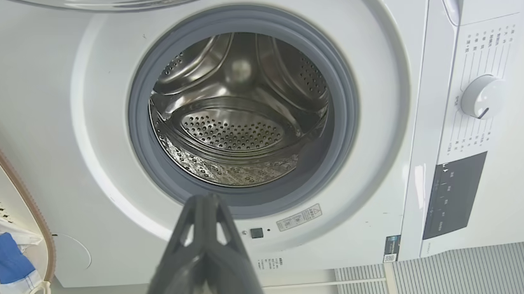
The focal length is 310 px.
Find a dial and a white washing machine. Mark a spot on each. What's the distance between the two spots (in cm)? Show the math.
Dial: pixel (482, 100), depth ≈ 40.2 cm
White washing machine: pixel (171, 129), depth ≈ 53.1 cm
Offset across the image ≈ 43.4 cm
Depth offset = 53.1 − 40.2 = 12.9 cm
Straight-line distance = √(offset across the image² + depth offset²) = √(43.4² + 12.9²) = 45.3 cm
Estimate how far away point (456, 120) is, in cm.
43.2
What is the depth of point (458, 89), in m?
0.407
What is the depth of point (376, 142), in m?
0.461
